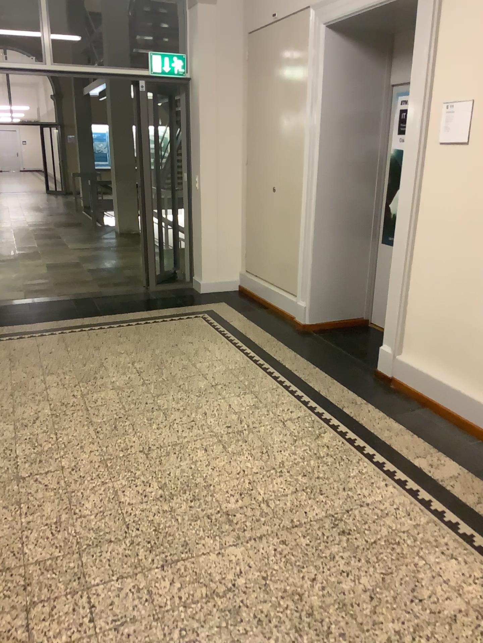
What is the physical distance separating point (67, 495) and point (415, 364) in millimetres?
2157

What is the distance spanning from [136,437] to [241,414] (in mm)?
635

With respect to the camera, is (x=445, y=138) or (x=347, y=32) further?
(x=347, y=32)

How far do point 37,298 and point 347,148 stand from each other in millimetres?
3040

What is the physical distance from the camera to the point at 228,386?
138 inches

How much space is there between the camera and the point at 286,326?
4586 millimetres

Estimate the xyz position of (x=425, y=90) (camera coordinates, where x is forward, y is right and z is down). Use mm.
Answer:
(2959, 1025, -1245)

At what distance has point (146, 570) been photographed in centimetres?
197

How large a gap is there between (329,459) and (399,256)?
4.61 ft

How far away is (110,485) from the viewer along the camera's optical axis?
96.8 inches

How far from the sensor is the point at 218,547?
208 cm

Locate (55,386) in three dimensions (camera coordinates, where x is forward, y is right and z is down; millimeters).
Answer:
(3445, -1196, 468)

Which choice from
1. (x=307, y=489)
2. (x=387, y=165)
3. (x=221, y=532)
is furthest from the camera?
(x=387, y=165)

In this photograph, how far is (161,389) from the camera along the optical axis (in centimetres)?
345

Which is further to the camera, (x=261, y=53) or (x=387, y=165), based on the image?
(x=261, y=53)

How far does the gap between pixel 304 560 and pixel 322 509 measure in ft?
1.03

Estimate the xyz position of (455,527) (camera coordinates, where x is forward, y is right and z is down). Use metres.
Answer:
(2.20, 0.89, 0.88)

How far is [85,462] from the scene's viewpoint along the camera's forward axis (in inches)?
104

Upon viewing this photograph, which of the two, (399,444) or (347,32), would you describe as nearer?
(399,444)

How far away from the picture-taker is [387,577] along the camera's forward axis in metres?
1.95

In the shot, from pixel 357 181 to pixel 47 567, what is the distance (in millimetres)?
3575

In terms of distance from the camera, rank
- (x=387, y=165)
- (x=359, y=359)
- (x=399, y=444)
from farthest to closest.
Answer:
(x=387, y=165)
(x=359, y=359)
(x=399, y=444)

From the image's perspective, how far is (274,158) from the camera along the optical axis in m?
4.82
